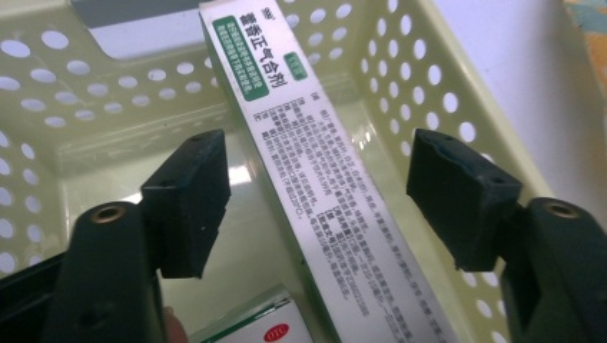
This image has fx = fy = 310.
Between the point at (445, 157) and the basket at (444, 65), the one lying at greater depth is the basket at (444, 65).
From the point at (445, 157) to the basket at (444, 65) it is 0.063 m.
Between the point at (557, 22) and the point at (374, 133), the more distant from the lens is the point at (557, 22).
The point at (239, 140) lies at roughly 0.193 m from the camera.
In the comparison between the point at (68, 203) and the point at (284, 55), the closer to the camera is the point at (284, 55).
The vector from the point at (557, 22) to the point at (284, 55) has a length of 0.247 m.
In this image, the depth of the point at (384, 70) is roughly 0.175 m.
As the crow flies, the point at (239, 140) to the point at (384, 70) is 0.095 m.
